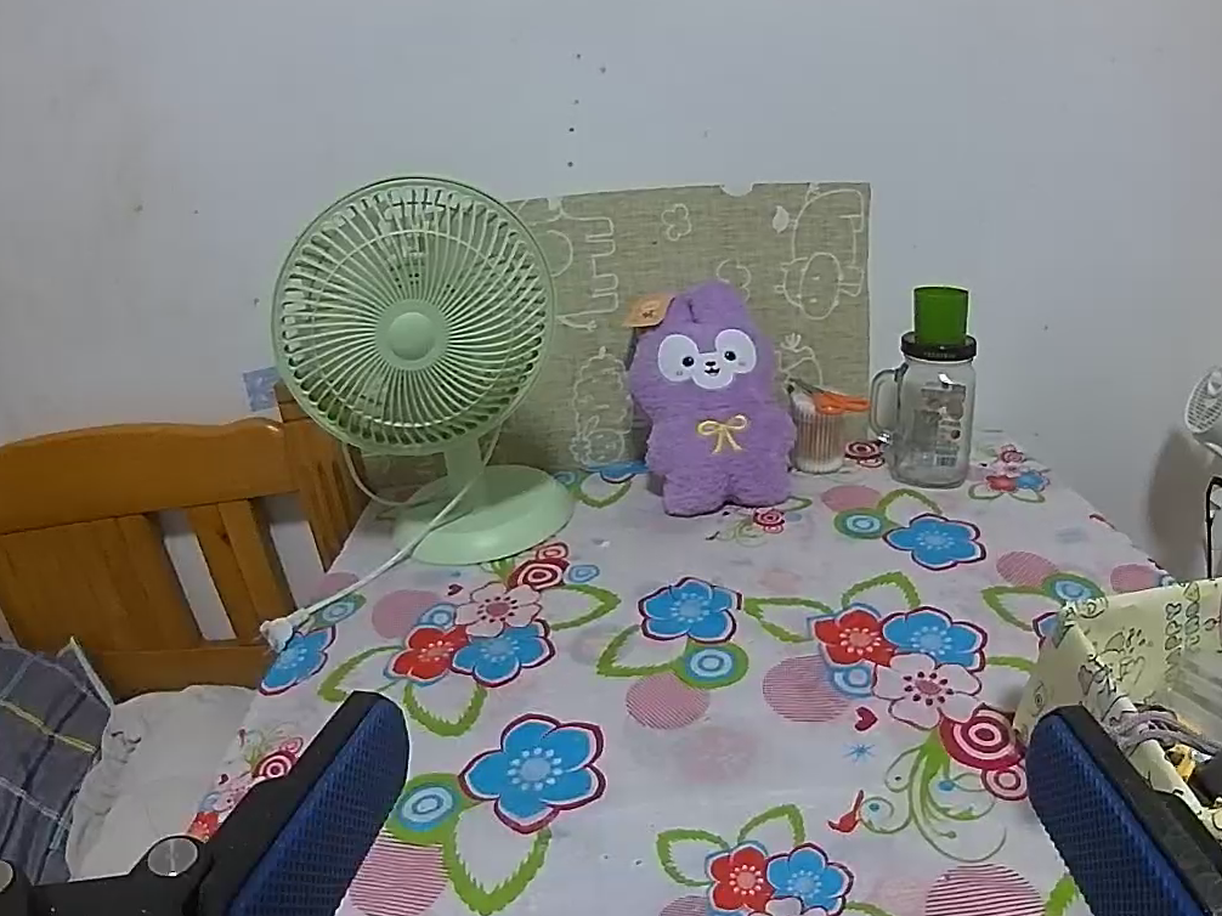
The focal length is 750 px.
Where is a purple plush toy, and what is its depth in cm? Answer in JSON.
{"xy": [709, 416], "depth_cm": 66.7}
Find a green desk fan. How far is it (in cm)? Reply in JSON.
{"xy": [426, 379], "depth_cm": 51.4}
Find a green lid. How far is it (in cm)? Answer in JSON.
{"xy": [942, 316], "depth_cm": 65.0}
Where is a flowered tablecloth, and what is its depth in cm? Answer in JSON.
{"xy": [682, 731], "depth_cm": 42.9}
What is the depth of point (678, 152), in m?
0.686
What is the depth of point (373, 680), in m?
0.474
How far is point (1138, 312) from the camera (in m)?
0.822
